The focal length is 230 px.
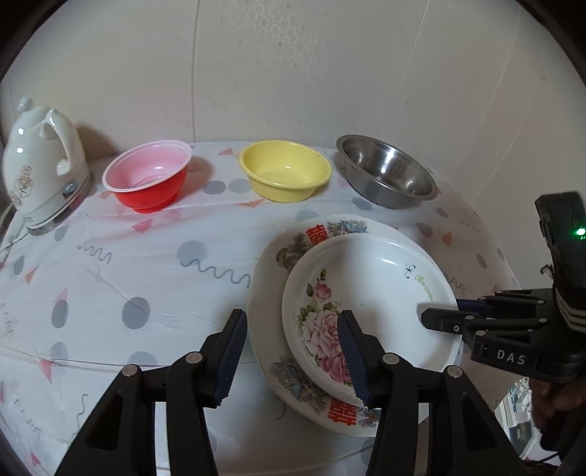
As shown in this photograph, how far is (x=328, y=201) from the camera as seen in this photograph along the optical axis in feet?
0.95

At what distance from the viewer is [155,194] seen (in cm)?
20.3

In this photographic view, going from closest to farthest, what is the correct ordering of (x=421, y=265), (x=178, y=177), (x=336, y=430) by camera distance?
(x=336, y=430)
(x=421, y=265)
(x=178, y=177)

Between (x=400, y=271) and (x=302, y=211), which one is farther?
(x=302, y=211)

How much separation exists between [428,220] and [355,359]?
0.32m

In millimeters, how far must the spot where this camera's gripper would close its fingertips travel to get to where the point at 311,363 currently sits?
41

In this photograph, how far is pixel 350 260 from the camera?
0.648 feet

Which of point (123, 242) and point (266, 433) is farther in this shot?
point (123, 242)

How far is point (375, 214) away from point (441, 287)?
0.499 feet

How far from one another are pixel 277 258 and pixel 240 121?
0.975 ft

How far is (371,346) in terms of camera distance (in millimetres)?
82

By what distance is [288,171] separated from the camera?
12.39 inches

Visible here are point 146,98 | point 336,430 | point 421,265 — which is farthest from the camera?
point 146,98

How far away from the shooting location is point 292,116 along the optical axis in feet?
1.17

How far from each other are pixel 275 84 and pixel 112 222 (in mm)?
325

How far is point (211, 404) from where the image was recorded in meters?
0.06

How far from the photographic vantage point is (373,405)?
0.198 ft

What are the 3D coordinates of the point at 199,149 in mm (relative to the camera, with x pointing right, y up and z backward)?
(-154, 178, -327)

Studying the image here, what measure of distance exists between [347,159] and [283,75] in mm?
193

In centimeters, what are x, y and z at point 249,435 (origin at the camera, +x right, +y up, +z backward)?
(-3.0, -13.0, -12.3)

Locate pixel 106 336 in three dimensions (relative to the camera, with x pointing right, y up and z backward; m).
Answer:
(-0.163, -0.071, -0.139)

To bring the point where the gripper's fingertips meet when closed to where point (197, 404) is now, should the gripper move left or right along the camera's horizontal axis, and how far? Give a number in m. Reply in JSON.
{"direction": "left", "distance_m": 0.029}

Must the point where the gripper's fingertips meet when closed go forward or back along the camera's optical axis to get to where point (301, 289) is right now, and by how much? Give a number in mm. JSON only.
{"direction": "forward", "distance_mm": 44}

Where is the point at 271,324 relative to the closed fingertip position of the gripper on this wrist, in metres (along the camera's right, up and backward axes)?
(-0.013, -0.012, -0.016)

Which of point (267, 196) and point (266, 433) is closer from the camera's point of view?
point (266, 433)

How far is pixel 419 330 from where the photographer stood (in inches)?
6.47

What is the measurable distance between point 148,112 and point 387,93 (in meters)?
0.45
